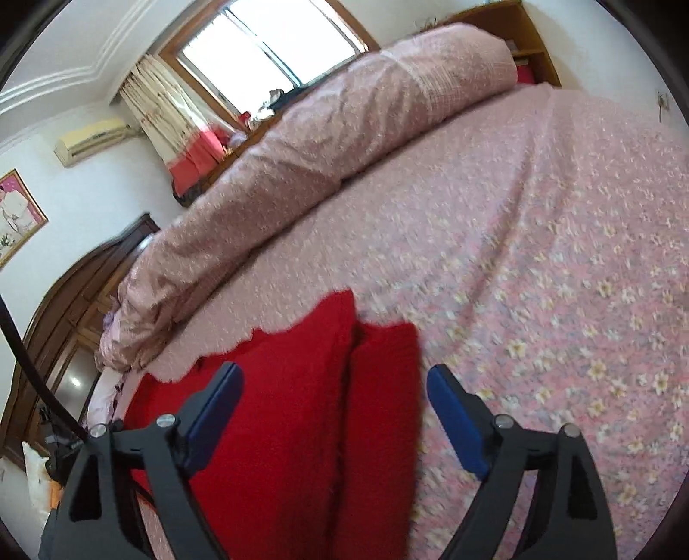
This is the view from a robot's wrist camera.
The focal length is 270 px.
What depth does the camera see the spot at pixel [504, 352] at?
4.8 inches.
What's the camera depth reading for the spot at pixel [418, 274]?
The spot at pixel [418, 274] sits about 8.3 inches away.
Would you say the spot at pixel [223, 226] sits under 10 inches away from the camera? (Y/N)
N
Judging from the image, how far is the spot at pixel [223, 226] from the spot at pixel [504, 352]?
I'd say 18.7 inches.
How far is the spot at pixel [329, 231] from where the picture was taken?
14.5 inches from the camera.
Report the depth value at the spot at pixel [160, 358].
Around 22.4 inches.
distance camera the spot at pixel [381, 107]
The spot at pixel [381, 107] sits about 14.4 inches away.
